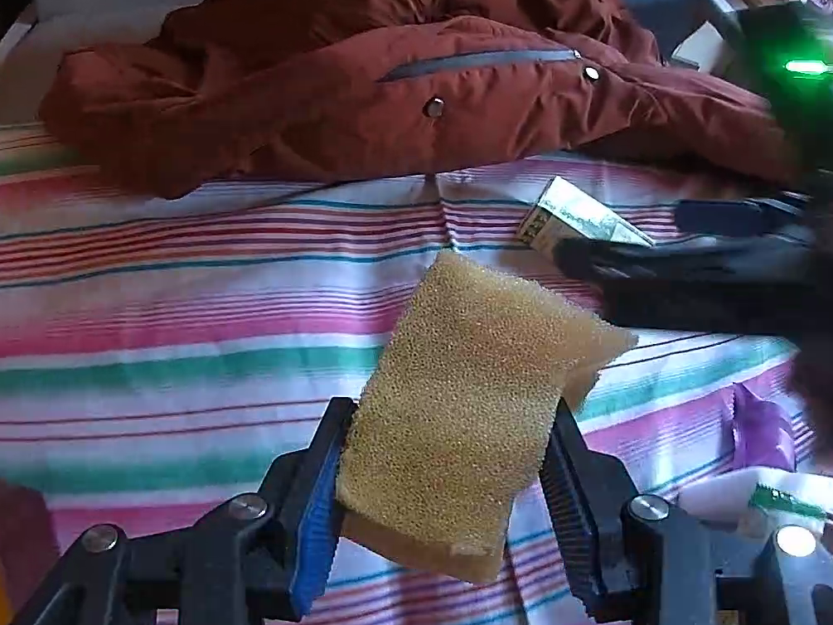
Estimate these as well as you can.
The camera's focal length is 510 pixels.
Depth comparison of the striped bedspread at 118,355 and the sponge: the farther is the striped bedspread.
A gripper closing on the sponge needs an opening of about 40 mm.
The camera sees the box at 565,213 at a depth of 265 mm.
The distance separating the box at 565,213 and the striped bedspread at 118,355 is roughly 232 mm.
